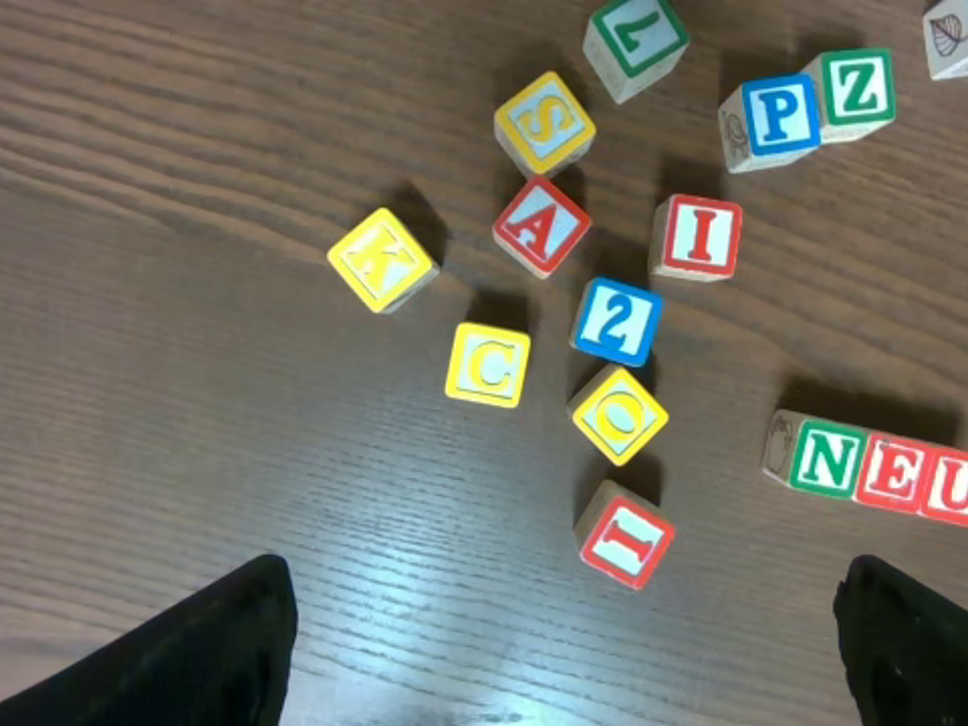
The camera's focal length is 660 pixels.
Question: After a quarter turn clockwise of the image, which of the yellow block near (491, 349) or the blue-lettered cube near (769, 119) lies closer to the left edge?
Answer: the yellow block

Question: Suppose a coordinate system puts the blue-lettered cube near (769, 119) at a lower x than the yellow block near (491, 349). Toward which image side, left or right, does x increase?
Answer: left

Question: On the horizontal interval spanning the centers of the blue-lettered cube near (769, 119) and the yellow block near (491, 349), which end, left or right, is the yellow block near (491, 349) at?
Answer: left

